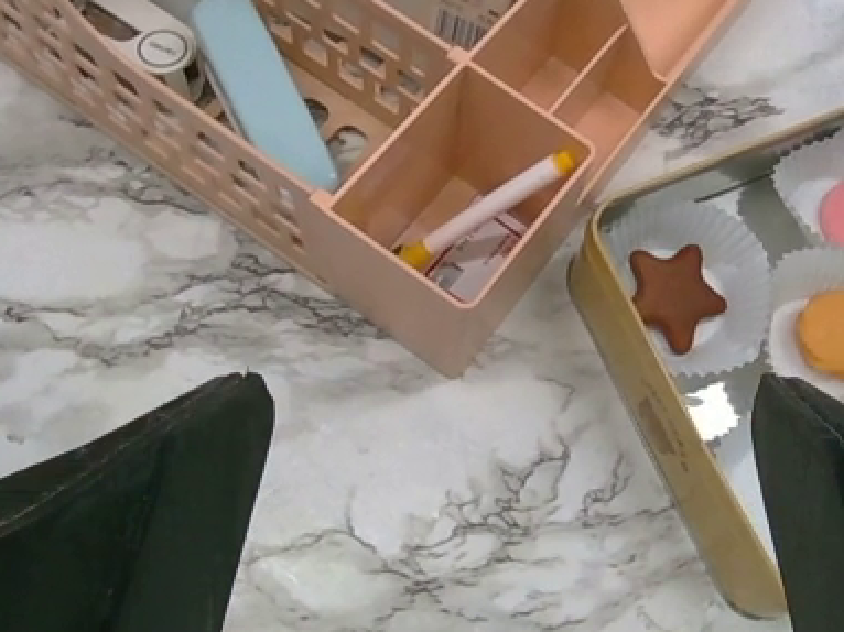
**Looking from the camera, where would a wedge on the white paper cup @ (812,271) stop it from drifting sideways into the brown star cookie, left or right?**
left

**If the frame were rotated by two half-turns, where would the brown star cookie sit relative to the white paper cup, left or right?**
left

